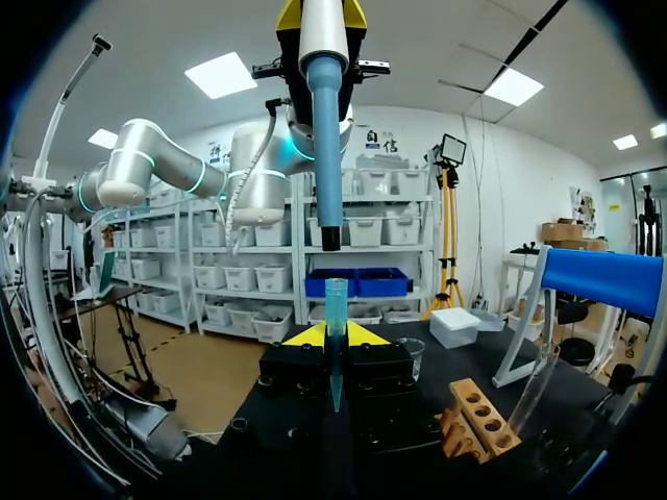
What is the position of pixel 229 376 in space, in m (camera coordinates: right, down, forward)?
(-0.830, 1.022, 1.312)

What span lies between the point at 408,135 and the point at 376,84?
0.715 metres

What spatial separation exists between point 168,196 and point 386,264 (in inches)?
101.76

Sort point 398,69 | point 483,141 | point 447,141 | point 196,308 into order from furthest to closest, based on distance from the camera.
1. point 483,141
2. point 196,308
3. point 398,69
4. point 447,141

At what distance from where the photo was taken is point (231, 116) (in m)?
2.296

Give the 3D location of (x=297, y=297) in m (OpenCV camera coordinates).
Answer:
(-0.352, 0.468, 1.854)

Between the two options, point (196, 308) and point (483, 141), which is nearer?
point (196, 308)

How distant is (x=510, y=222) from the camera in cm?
225.2

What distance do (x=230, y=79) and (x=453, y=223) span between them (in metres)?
2.609

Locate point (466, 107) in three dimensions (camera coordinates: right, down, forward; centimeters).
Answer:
(162.1, -171.5, 203.5)

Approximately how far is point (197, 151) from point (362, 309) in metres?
2.965

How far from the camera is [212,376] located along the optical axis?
1.258 m

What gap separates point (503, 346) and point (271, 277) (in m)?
1.808

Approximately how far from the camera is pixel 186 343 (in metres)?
1.680

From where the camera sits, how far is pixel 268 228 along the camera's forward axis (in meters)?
1.879

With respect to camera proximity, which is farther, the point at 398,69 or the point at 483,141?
the point at 483,141

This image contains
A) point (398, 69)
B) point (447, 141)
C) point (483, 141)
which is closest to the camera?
point (447, 141)

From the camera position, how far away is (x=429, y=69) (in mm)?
1484

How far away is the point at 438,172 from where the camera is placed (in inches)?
65.69

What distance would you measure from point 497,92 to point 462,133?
80.4 cm

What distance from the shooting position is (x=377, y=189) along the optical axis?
5.965 ft

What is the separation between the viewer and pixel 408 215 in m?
1.643

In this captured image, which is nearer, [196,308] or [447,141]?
[447,141]
